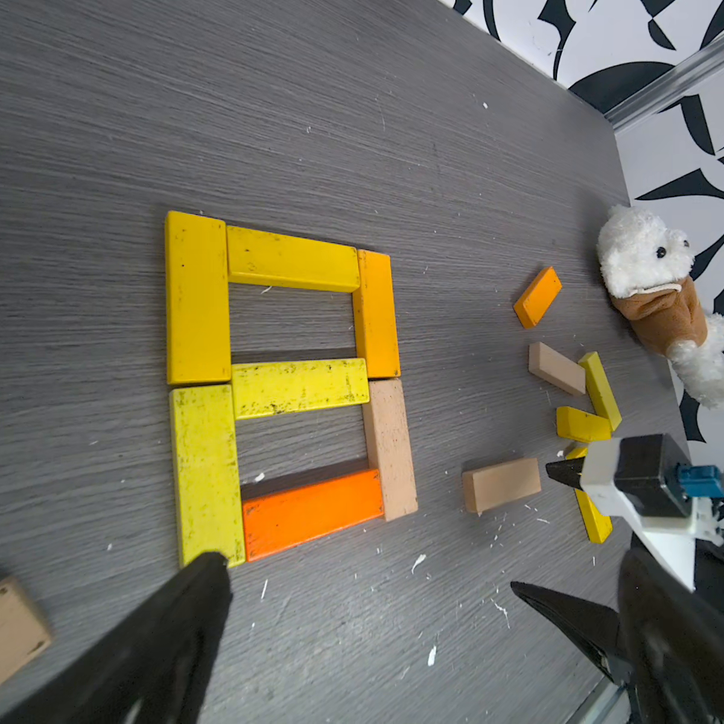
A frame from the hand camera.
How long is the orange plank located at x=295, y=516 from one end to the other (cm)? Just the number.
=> 8.7
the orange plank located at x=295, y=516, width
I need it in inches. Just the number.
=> 1.2
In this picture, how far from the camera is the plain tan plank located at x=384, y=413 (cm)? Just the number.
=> 28.8
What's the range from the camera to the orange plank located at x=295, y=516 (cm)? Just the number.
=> 23.5
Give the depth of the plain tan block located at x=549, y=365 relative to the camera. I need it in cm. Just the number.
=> 43.6
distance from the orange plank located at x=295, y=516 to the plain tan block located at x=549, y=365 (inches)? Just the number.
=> 11.9
